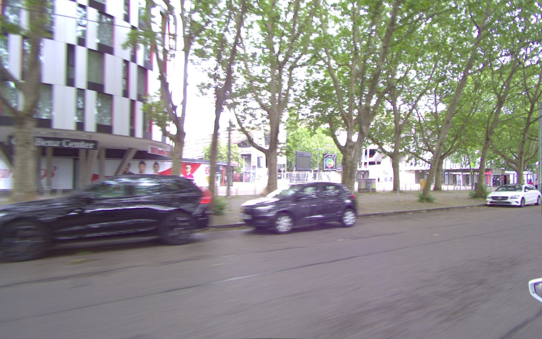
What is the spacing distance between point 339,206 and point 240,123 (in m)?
15.3

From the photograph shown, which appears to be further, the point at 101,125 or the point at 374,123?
the point at 374,123

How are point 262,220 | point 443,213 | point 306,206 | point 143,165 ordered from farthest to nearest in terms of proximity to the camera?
point 143,165, point 443,213, point 306,206, point 262,220

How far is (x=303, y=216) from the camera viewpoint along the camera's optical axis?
8480mm

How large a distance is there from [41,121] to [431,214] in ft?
81.0

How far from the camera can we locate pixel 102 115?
870 inches

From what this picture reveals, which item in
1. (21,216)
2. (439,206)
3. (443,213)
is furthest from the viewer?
(439,206)

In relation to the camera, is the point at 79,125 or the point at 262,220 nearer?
the point at 262,220

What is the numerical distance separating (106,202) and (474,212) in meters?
14.3

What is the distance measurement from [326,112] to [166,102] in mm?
13570

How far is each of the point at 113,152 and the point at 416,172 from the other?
6121 cm

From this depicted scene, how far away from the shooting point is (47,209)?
5.53m

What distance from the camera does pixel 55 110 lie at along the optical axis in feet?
64.7

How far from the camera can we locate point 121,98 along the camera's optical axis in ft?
74.0

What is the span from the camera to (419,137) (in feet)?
131

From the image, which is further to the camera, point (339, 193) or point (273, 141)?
point (273, 141)

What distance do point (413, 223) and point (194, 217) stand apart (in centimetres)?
730

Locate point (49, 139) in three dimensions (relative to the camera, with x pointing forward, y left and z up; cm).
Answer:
(2019, 1624, 223)

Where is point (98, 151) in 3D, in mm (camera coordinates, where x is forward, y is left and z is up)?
(28659, 17971, 1994)

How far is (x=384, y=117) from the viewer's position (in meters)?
38.9

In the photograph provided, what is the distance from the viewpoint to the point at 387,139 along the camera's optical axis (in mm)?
33249

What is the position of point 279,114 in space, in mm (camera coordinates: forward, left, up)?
(19283, -429, 3777)

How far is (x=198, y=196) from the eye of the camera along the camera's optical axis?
7.00 meters
